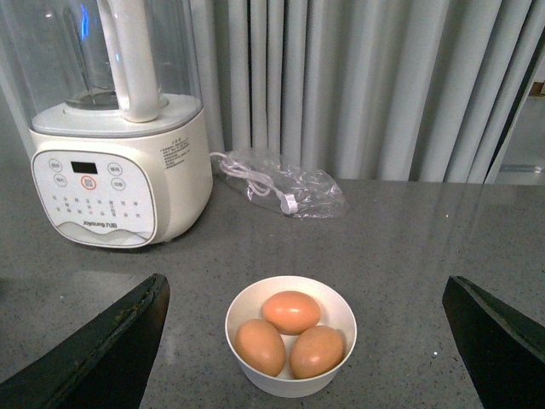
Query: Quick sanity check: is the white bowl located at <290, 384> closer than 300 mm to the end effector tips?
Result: Yes.
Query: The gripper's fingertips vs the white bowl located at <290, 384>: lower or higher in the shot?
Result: Higher.
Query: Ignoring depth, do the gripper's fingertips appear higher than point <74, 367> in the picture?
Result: Yes.
